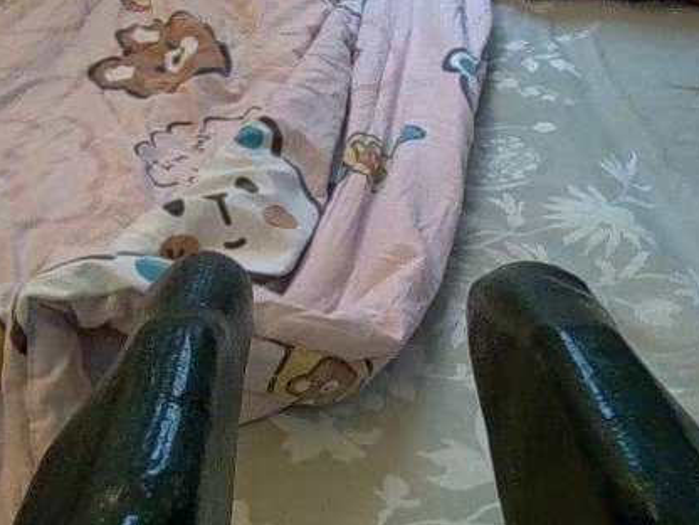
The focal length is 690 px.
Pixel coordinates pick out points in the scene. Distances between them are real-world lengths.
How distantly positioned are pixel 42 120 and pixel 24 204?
0.484 feet

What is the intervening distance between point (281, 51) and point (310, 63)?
96 mm

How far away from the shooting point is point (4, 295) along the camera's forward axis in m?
0.386

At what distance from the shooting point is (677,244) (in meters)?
0.575

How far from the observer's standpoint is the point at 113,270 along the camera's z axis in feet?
1.120

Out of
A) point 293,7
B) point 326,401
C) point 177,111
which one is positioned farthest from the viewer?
point 293,7

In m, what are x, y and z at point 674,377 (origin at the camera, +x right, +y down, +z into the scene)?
(0.219, 0.078, 0.471)

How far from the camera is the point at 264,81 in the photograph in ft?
2.404

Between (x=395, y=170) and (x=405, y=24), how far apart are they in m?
0.307

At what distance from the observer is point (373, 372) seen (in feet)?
1.416

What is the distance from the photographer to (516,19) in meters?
0.905

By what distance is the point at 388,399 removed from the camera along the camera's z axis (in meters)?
0.453

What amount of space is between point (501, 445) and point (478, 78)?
67.7cm

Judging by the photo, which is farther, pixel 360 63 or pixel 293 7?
pixel 293 7

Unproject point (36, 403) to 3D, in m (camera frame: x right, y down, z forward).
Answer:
(-0.156, 0.070, 0.330)

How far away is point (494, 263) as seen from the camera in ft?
1.825

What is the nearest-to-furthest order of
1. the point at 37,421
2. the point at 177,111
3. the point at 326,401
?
the point at 37,421 → the point at 326,401 → the point at 177,111

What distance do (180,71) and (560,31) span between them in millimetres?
482

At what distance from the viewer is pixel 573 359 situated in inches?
2.83

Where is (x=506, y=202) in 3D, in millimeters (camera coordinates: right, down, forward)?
(140, -53, 616)

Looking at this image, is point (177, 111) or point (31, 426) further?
point (177, 111)

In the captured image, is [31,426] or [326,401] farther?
[326,401]

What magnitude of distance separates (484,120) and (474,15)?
17.0 cm
